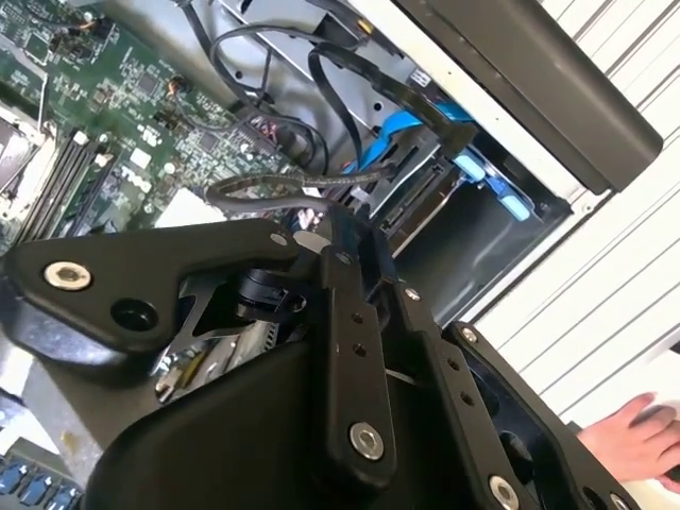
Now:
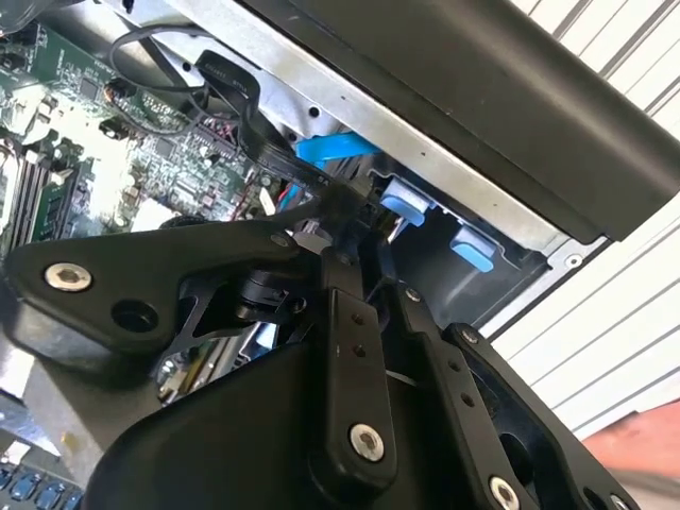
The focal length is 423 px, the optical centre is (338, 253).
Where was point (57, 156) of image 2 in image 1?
[102, 141]
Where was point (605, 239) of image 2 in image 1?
[609, 191]
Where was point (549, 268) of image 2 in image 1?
[572, 213]
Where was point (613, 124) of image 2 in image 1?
[616, 109]
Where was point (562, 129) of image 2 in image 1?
[587, 108]
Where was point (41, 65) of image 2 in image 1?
[107, 58]
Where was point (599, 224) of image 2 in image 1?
[607, 178]
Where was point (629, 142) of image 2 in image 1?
[626, 122]
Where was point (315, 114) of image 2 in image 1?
[378, 108]
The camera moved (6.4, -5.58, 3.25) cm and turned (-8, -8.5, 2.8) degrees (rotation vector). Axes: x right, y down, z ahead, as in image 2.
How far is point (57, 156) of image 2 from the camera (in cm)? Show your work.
Match in image 1: (102, 141)
Lens distortion: small
Corrected for the turn = (102, 141) rotated by (8, 8.5, -2.8) degrees = (164, 95)
Disparity in x = 164 - 57 = 107 px
Pixels from centre = 164 - 338 = -174 px
Depth = (focal length * move right - pixels from centre * move ahead) / disparity = (423 * 6.4 - (-174) * 3.25) / 107 = (2707.2 - (-565.5)) / 107 = 3272.7 / 107 = 30.6 cm
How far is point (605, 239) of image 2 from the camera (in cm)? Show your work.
Match in image 1: (609, 191)
Lens distortion: small
Corrected for the turn = (609, 191) rotated by (8, 8.5, -2.8) degrees = (714, 100)
Disparity in y = 100 - 239 = -139 px
Pixels from centre = 100 - 253 = -153 px
Depth = (focal length * move down - pixels from centre * move ahead) / disparity = (423 * (-5.58) - (-153) * 3.25) / (-139) = (-2360.34 - (-497.25)) / (-139) = -1863.09 / (-139) = 13.4 cm
